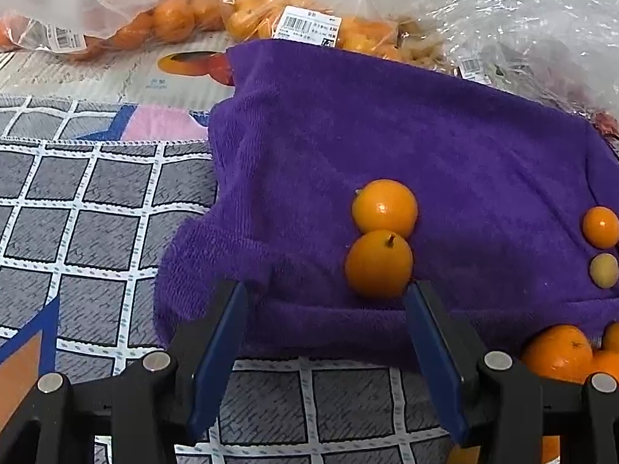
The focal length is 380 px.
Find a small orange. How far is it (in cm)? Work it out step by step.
Location: (379, 264)
Edge pixels: (378, 230), (378, 299)
Size in the image = 299 − 230 = 69 px
Actual size ≈ 3.1 cm
Distance from the camera = focal length × actual size ÷ size in the image = 380 × 3.1 ÷ 69 = 17.1 cm
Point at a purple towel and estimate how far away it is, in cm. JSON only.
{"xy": [504, 175], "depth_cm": 27.5}
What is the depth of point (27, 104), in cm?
20.5
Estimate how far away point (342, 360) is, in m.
0.157
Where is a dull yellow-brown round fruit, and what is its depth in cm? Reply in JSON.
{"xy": [603, 269], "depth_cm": 21.3}
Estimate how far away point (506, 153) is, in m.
0.293
